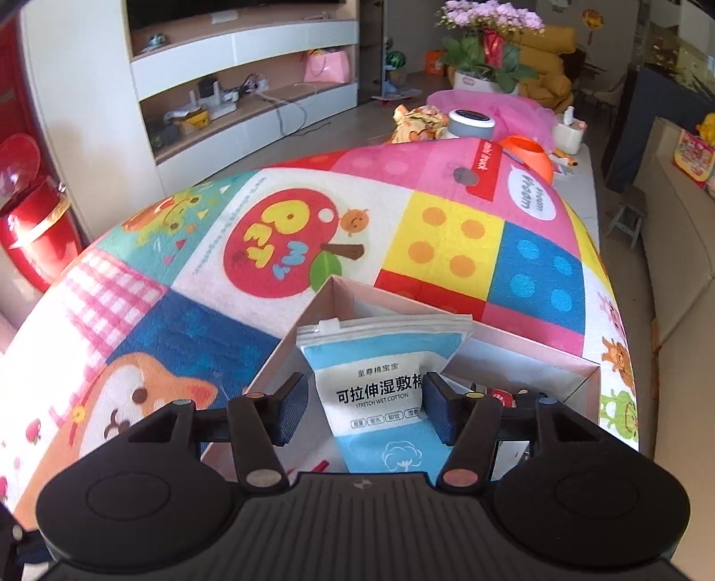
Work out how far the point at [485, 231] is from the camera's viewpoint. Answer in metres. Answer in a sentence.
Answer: The camera is 0.305 m from the point at [485, 231].
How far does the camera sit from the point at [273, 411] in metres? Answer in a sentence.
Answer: That's 0.094 m.
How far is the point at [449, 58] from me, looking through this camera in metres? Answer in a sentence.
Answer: I'd estimate 1.018 m.
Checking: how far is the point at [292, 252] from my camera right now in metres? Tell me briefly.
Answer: Roughly 0.315 m.
